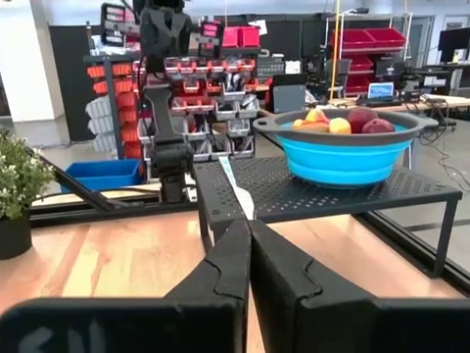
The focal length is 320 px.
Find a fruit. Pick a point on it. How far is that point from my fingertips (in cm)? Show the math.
Where the fingertips would meet: pixel (245, 232), depth ~ 10.9 cm
Fruit: pixel (373, 126), depth ~ 43.5 cm
Ahead = object depth - fingertip depth = 43.5 - 10.9 = 32.6 cm
Right of the fingertips ~ 20.9 cm
Down from the fingertips ~ -9.1 cm
Total distance = sqrt(ahead**2 + right**2 + down**2) = sqrt(32.6**2 + 20.9**2 + (-9.1)**2) = 39.8 cm
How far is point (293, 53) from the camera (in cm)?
480.7
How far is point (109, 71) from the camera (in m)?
2.53
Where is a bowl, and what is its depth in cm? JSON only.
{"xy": [349, 161], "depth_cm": 37.9}
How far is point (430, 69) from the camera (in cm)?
458.9
